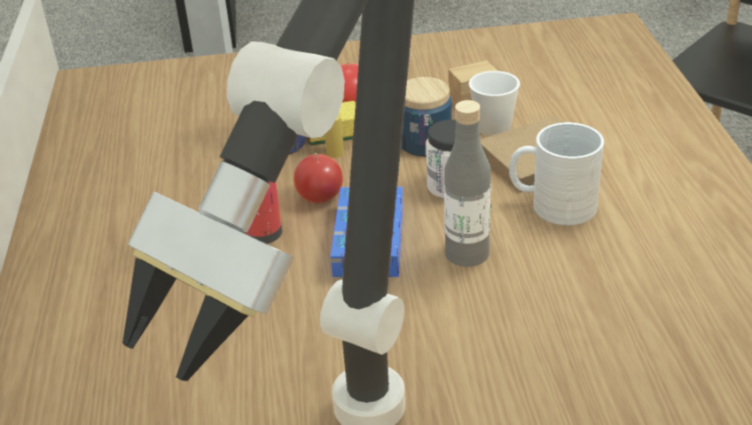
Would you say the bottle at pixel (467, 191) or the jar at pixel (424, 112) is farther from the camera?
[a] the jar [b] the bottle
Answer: [a] the jar
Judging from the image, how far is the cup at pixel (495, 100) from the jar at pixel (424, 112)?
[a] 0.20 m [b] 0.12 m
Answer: [b] 0.12 m
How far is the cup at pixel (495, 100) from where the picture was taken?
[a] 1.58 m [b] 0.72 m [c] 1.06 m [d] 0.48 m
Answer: [a] 1.58 m
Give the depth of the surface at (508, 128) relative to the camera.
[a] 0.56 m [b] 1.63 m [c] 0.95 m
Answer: [b] 1.63 m
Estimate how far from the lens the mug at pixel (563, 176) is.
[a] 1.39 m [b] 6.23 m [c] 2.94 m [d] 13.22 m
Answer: [a] 1.39 m
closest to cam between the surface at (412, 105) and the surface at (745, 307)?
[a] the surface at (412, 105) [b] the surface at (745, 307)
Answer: [b] the surface at (745, 307)
